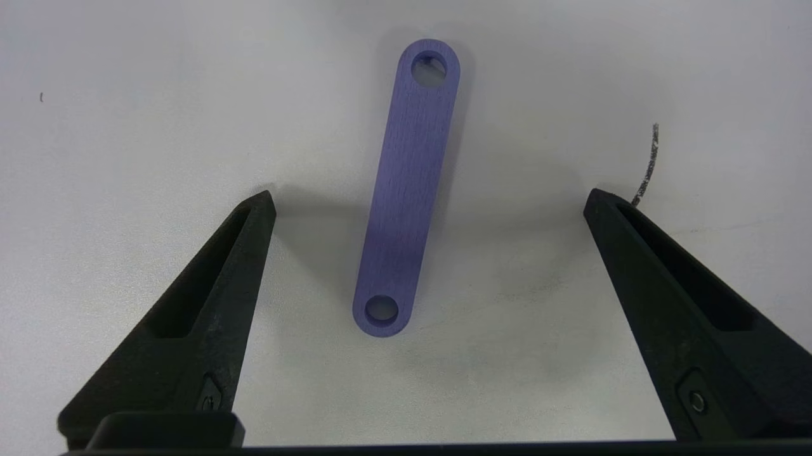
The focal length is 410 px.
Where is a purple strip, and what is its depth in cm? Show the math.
Location: (421, 108)
Edges: (378, 336), (434, 40)
Span in the image = √((434 − 378)² + (336 − 40)²) = 301 px
Real span ≈ 8.8 cm
Depth = focal length × real span / span in the image = 410 × 8.8 / 301 = 12.0 cm
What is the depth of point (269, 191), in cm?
12.9
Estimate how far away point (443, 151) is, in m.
0.119
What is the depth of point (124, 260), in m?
0.132
